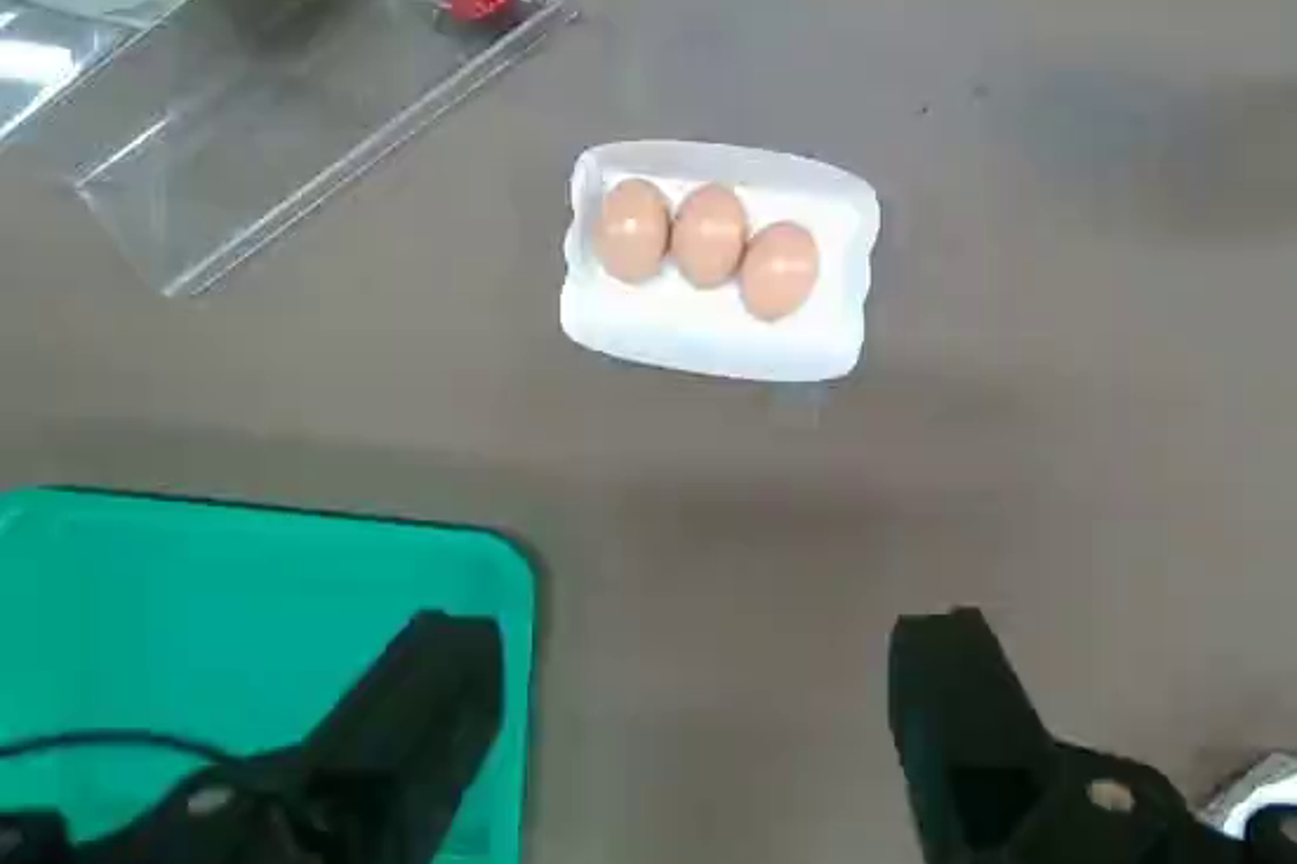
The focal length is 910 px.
Q1. How much distance separates the camera from the brown table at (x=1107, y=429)?
A1. about 558 millimeters

Q2. Say how far the brown table is from the egg box at (x=719, y=267).
A2. about 259 millimeters

Q3. Grasp planning: width of the egg box?
A3. about 175 millimeters

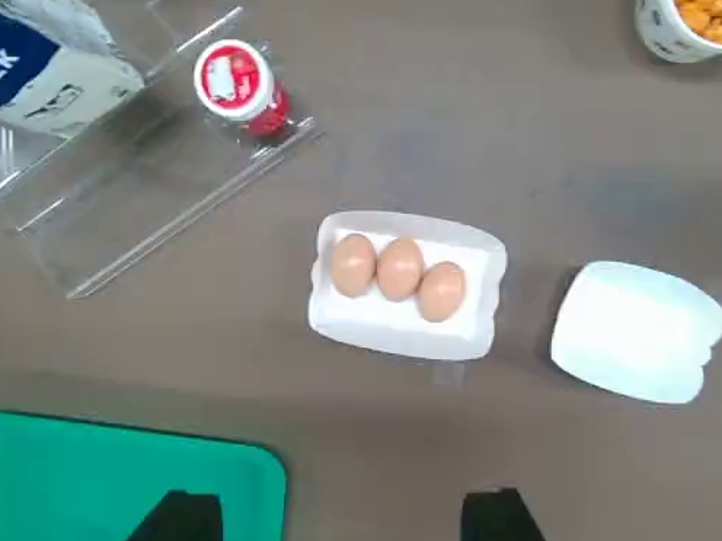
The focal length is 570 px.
Q4. How much distance separates the camera from the white snack box at (x=638, y=333)?
A4. about 529 millimeters

Q5. Say how far the egg box at (x=411, y=285) is from the white snack box at (x=638, y=333).
A5. about 220 millimeters

Q6. Grasp planning: width of the white snack box at (x=638, y=333)?
A6. about 150 millimeters

